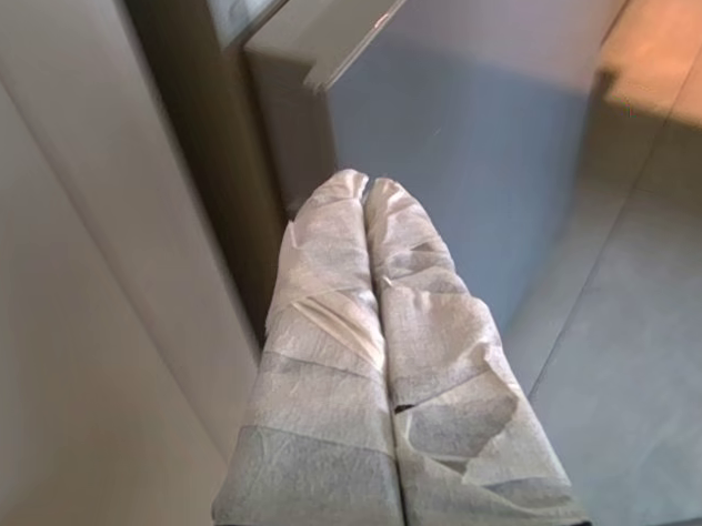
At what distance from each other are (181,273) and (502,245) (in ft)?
1.639

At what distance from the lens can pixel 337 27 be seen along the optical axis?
0.354 meters

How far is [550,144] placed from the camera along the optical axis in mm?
872

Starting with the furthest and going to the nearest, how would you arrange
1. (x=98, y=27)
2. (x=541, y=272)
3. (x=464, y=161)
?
1. (x=541, y=272)
2. (x=464, y=161)
3. (x=98, y=27)

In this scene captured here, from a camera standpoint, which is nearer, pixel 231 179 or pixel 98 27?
pixel 98 27

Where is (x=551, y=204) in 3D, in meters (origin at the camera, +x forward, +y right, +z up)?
(1.033, 0.278, 0.083)

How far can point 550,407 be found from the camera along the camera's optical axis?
1071mm

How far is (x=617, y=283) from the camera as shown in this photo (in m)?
1.184

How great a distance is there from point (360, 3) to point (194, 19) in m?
0.088

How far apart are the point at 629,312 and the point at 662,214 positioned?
0.208m

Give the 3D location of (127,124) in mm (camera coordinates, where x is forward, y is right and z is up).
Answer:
(326, -104, 64)

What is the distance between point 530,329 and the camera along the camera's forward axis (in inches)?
45.17

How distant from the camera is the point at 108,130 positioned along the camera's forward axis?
31.6 centimetres

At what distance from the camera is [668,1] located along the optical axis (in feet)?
5.130

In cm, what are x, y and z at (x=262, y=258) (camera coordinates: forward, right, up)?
(45.5, -5.7, 0.3)

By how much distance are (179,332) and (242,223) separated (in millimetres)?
75

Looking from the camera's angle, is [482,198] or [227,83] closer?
[227,83]

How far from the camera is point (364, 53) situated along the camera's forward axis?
34.9cm

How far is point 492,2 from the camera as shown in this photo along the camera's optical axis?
496 mm

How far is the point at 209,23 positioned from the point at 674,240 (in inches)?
42.33

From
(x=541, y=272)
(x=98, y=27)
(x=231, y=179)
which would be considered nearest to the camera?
(x=98, y=27)

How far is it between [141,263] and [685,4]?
153.1cm

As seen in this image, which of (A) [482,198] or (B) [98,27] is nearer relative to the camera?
(B) [98,27]
